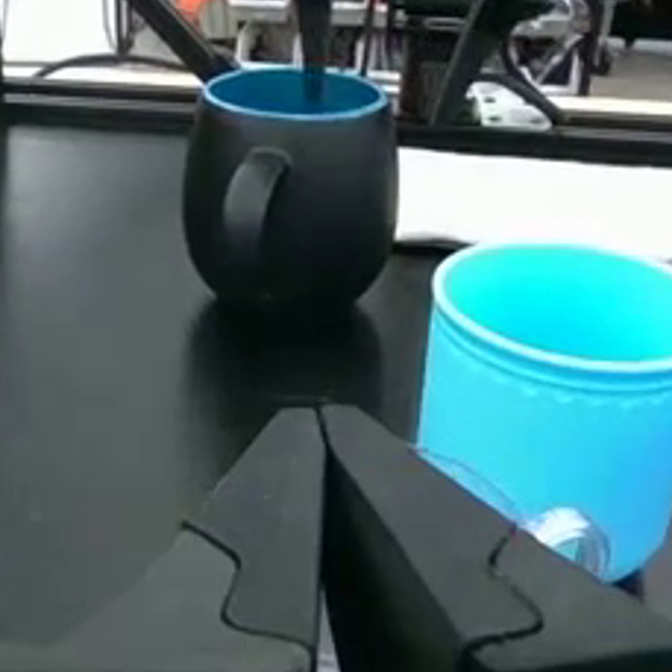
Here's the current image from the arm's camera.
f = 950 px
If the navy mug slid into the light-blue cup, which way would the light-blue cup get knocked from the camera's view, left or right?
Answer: right
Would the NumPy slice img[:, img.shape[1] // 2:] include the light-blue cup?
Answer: yes
